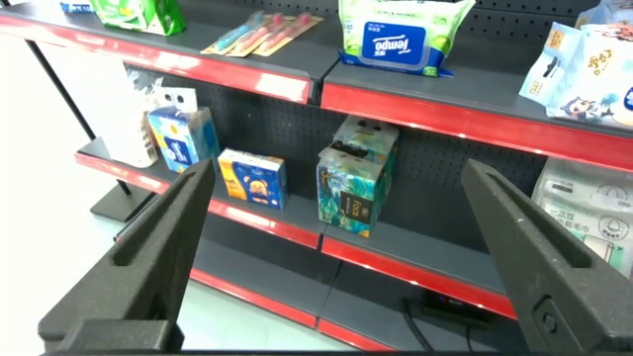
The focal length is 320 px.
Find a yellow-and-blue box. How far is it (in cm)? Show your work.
Pixel: (253, 178)
Edges: (221, 172), (286, 185)
Size in the image = sqrt((286 - 221)^2 + (185 - 172)^2) = 66 px
True size ≈ 15.9 cm
Depth = focal length * true size / size in the image = 320 * 15.9 / 66 = 77.1 cm
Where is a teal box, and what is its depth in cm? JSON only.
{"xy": [357, 178], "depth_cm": 64.6}
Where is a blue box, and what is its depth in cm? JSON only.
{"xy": [183, 138], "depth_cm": 78.5}
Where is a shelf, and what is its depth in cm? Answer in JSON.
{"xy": [445, 114], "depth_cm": 45.8}
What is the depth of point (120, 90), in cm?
77.8
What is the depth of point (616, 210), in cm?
65.8
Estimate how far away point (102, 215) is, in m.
1.294
